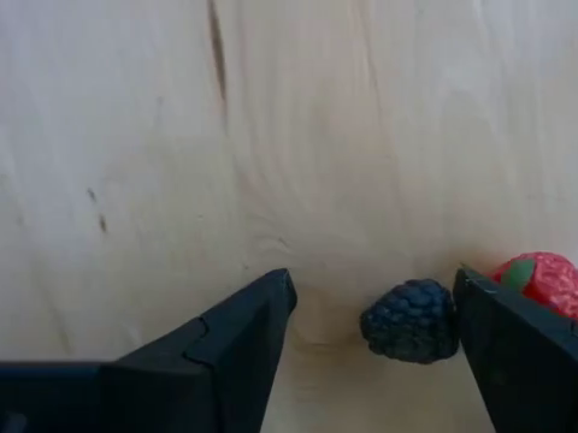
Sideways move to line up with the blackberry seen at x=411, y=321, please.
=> 12mm right
